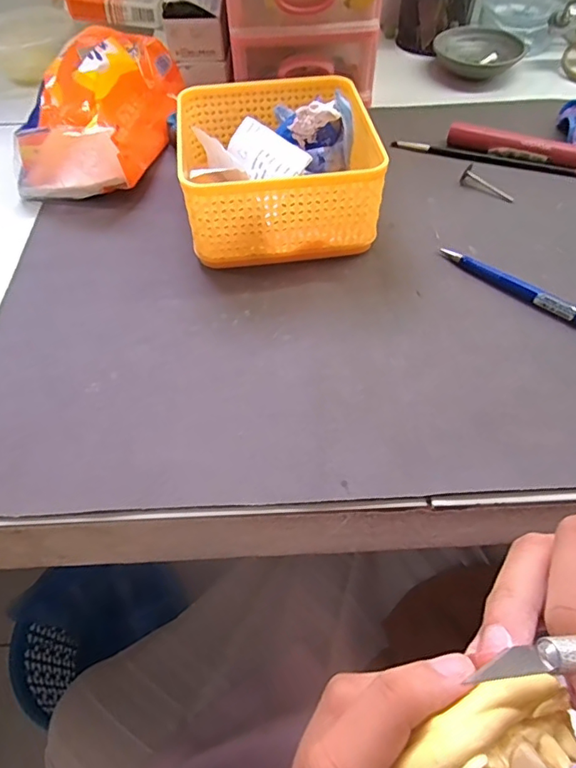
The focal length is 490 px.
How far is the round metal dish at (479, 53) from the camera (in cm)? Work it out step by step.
Edge pixels: (432, 43), (523, 56)
Physical size ≈ 9.4 cm
Size in pixels = sqrt((523 - 432)^2 + (56 - 43)^2) = 92 px
Distance = focal length * physical size / size in pixels = 490 * 9.4 / 92 = 50.1 cm
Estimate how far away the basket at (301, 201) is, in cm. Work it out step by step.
Edge pixels: (177, 169), (388, 169)
Physical size ≈ 15.2 cm
Size in pixels = 388 - 177 = 211 px
Distance = focal length * physical size / size in pixels = 490 * 15.2 / 211 = 35.3 cm
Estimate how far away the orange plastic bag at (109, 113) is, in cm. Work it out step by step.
Edge pixels: (94, 25), (94, 196)
Physical size ≈ 14.2 cm
Size in pixels = 196 - 25 = 171 px
Distance = focal length * physical size / size in pixels = 490 * 14.2 / 171 = 40.7 cm
